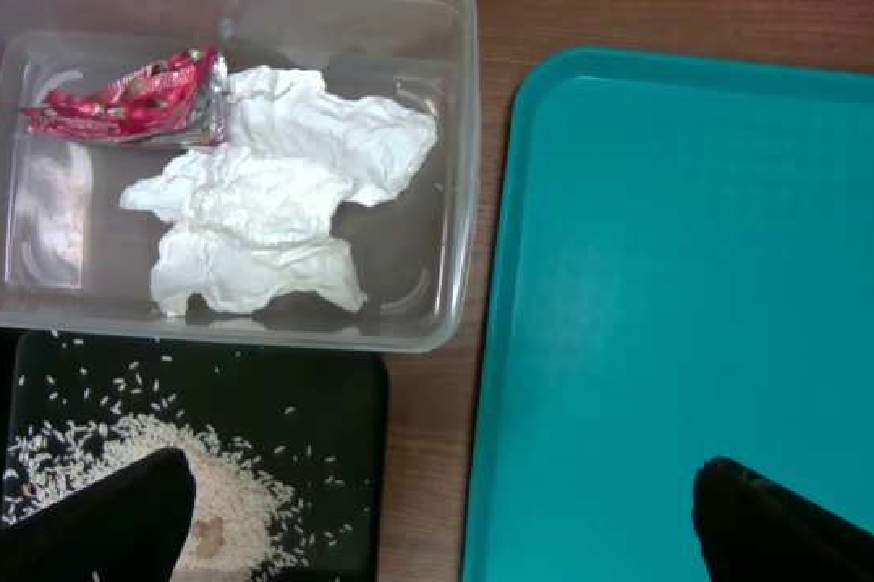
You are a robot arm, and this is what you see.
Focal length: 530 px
Input: Give the sideways, vertical and forward/back distances from the fingertips to the red wrapper seen at 156,110. Give it in mm. Roughly is fine.
Output: Left 177 millimeters, up 32 millimeters, forward 263 millimeters
Input: How far does the hand have to reach forward to get level with the teal tray seen at 727,314 (mm)? Roughly is fine.
Output: 237 millimeters
Input: How should I move, left or right, to get my gripper in line with the teal tray seen at 727,314?
Output: Right
